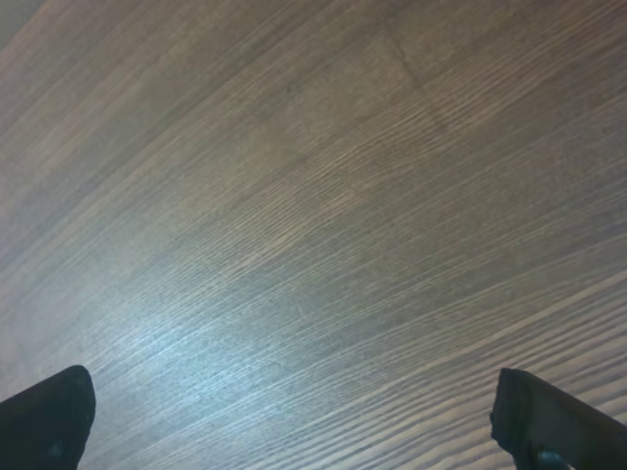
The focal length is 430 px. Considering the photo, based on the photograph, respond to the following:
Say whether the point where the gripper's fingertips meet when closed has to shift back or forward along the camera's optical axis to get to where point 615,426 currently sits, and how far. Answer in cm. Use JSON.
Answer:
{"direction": "back", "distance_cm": 2.7}

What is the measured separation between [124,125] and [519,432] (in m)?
0.40

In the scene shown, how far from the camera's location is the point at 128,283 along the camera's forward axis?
37.1 cm

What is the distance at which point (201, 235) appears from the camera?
348 millimetres

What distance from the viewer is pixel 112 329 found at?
1.219 feet

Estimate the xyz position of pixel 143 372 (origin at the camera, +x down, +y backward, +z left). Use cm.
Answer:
(11.8, -35.6, 14.6)

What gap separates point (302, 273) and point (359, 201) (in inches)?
2.65

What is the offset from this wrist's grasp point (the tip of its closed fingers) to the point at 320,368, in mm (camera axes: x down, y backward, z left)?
(61, -208, -8)

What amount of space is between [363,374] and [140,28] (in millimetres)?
368

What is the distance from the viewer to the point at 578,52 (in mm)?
265

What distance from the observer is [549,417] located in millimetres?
78

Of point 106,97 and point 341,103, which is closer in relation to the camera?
point 341,103

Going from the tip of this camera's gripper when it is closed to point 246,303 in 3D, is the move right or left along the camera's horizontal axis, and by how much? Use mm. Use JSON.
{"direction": "left", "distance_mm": 49}

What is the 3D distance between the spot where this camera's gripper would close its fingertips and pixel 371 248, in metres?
0.21

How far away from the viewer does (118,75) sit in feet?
1.31

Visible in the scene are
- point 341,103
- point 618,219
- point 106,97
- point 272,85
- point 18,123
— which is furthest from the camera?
point 18,123

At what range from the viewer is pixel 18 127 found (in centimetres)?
44.3

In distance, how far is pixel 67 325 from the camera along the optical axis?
1.286ft

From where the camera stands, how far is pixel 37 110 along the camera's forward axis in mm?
434

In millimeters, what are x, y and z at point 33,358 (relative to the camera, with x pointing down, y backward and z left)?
(121, -404, 275)

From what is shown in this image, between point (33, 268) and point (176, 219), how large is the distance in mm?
181

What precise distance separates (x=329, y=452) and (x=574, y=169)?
24.4 cm

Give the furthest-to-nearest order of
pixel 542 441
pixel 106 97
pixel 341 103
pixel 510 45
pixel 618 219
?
pixel 106 97, pixel 341 103, pixel 510 45, pixel 618 219, pixel 542 441

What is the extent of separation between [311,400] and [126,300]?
0.19 m

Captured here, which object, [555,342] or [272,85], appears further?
[272,85]

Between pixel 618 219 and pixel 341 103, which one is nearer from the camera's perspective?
pixel 618 219

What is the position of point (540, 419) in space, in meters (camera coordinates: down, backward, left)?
(0.035, -0.081, -0.043)
